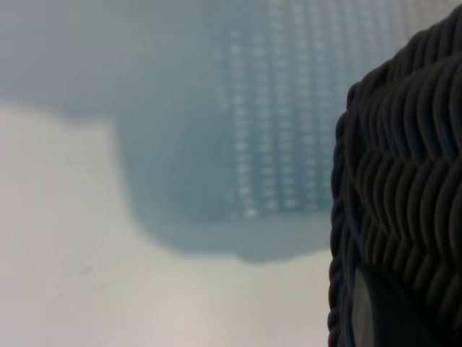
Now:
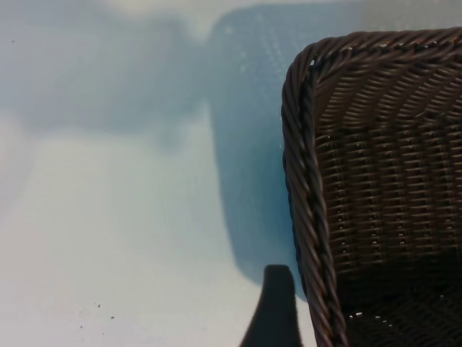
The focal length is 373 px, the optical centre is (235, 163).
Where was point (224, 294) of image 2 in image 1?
[258, 280]
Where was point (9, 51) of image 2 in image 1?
out of view
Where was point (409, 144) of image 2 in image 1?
out of view
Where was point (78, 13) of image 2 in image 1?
out of view
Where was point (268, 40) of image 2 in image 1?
out of view
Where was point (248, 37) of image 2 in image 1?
out of view
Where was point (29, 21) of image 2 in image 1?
out of view
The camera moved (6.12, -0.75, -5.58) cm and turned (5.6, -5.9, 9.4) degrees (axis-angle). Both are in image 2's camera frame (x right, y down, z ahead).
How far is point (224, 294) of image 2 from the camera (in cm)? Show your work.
Same point in image 1: (258, 280)
Lens distortion: small
With the camera's turn undone = (258, 280) rotated by (-5.6, 5.9, -9.4) degrees = (321, 314)
Parallax in x = 321 - 224 = 97 px
Pixels from centre = 321 - 235 = 86 px
Depth = (focal length × move right - pixels from centre × move ahead) / parallax = (373 × 6.12 - 86 × (-5.58)) / 97 = (2282.76 - (-479.88)) / 97 = 2762.64 / 97 = 28.5 cm
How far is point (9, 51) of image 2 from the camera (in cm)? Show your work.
Same point in image 1: out of view, so can't triangulate
Depth by eye ≈ 26.6 cm
